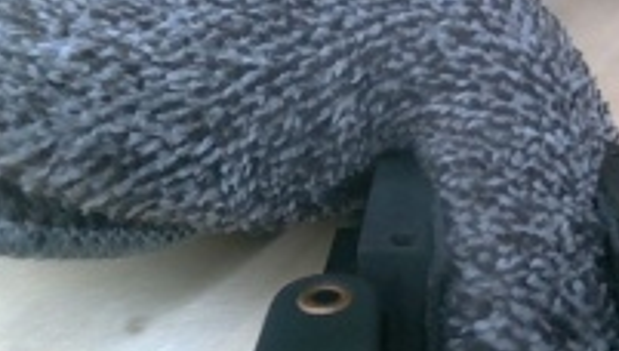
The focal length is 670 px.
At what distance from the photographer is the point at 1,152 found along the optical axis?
8.8 cm

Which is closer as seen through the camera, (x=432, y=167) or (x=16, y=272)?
(x=432, y=167)

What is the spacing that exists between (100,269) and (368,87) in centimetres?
6.7

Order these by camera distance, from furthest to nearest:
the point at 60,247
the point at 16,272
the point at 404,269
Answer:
the point at 16,272 > the point at 60,247 > the point at 404,269

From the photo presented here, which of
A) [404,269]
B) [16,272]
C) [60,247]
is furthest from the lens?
[16,272]

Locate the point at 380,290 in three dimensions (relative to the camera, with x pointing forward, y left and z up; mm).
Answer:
(76, -8, -13)

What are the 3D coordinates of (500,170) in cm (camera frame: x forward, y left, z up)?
(8.4, -2.5, 0.1)

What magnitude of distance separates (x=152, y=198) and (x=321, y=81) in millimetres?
26

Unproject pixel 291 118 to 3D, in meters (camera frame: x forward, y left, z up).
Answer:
(0.089, 0.002, 0.007)

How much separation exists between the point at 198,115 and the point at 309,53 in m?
0.016

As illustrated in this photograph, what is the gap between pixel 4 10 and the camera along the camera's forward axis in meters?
0.091

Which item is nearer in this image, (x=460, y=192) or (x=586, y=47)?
(x=460, y=192)

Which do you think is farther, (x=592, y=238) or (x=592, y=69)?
(x=592, y=69)

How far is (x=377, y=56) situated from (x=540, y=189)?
28 millimetres

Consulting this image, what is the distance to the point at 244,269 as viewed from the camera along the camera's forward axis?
12.8 cm

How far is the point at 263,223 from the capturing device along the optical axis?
0.307 ft

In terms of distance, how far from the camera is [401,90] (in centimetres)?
8.9

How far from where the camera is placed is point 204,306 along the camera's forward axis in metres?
0.127

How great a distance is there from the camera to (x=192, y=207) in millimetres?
90

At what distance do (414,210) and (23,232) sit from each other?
0.053 metres

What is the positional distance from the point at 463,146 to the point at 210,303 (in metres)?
0.061

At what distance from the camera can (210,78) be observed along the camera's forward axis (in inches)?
3.42

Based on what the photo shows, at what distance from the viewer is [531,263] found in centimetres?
7.8
